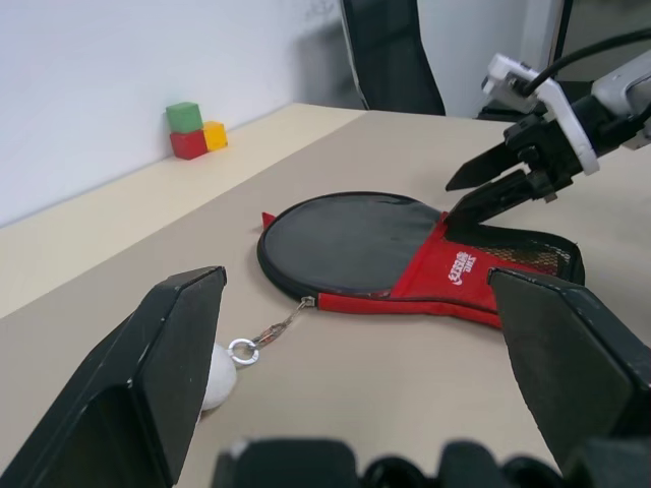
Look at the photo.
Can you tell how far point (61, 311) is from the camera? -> 33.0cm or so.
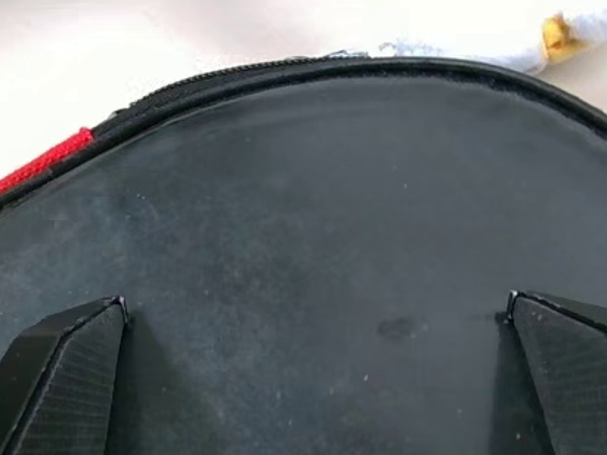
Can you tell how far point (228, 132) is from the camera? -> 12.5cm or so.
